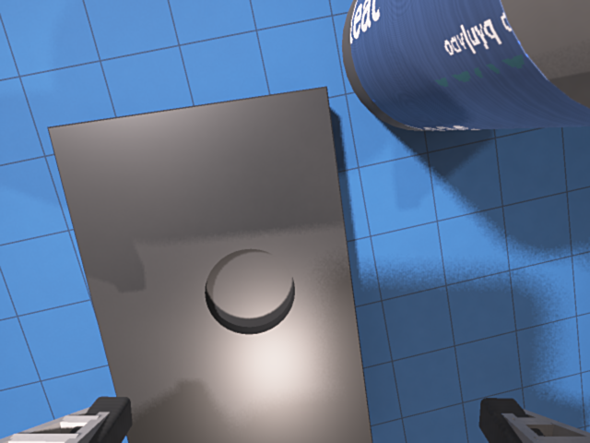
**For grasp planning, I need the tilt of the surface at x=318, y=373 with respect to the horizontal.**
0 degrees

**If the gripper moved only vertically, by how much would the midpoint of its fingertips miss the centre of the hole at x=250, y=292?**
22 mm

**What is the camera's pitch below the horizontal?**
78 degrees

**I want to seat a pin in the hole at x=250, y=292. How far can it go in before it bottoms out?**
7 mm

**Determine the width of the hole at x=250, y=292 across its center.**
32 mm

